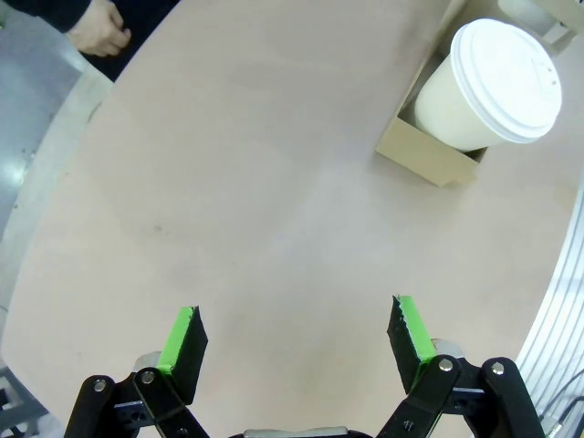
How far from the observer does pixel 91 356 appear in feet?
1.08

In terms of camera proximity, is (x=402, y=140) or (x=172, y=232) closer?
(x=402, y=140)

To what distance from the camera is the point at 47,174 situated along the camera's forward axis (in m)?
1.36

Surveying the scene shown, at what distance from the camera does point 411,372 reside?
0.327 ft

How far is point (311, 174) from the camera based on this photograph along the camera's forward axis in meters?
0.34

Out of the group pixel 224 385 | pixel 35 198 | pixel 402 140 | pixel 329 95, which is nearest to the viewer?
pixel 402 140

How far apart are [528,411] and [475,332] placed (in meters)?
0.29

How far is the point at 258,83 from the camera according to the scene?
362mm

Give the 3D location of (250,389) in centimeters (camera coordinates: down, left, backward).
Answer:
(17.4, 4.4, -31.8)

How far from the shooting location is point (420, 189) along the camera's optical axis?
335mm

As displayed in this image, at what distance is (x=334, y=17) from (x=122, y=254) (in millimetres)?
392

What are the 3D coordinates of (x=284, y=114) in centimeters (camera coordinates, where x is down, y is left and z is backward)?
(-12.2, 0.8, -35.5)

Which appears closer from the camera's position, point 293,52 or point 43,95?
point 293,52

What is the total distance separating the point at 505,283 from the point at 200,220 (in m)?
0.35

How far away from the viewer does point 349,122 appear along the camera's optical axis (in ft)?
1.15

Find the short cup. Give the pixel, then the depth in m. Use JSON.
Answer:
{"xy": [489, 87], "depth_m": 0.164}

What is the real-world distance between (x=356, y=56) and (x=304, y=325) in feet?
1.03

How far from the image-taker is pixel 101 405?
0.251ft
